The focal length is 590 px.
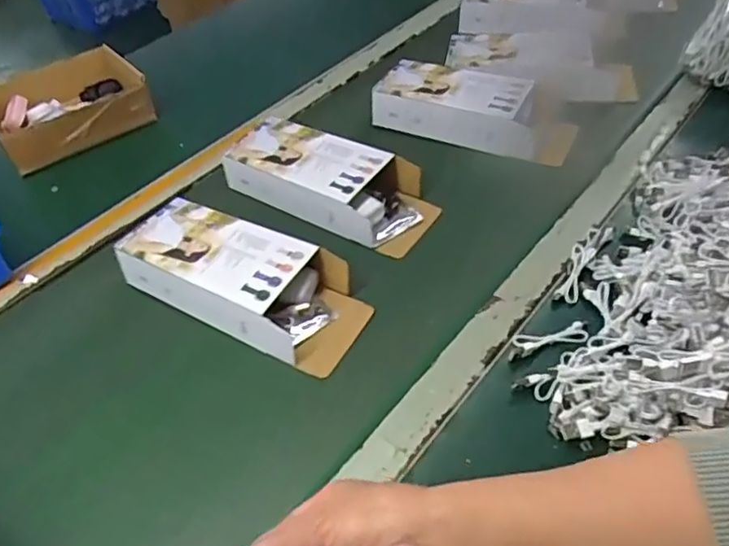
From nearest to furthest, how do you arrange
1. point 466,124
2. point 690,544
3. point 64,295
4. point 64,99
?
1. point 690,544
2. point 64,295
3. point 466,124
4. point 64,99

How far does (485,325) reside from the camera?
0.555 m

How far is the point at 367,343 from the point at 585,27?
65.4 cm

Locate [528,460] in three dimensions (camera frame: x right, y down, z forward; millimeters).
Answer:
(127, 147, 467)

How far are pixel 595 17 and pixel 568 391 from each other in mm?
710

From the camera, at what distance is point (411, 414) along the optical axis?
49.5cm

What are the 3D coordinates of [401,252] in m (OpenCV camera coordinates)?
(0.040, -0.022, 0.651)

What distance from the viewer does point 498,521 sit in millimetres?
322

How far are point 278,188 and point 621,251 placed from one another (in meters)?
0.371

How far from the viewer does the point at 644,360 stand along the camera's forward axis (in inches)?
17.65

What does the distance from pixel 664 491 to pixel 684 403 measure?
13.1 cm

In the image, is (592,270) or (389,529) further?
(592,270)

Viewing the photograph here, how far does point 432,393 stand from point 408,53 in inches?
25.68

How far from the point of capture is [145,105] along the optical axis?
32.03 inches

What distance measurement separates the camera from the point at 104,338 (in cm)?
60.7

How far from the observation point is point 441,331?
0.653 meters

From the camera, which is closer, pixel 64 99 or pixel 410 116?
pixel 410 116

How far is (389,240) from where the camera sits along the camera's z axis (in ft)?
2.141

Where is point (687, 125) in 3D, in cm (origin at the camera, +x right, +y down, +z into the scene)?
(41.3, -18.9, 77.3)

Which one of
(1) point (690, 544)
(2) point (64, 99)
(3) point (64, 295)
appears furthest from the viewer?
(2) point (64, 99)

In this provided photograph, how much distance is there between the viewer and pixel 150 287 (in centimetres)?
60.1

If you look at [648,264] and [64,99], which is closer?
[648,264]

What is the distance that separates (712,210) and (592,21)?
1.661ft
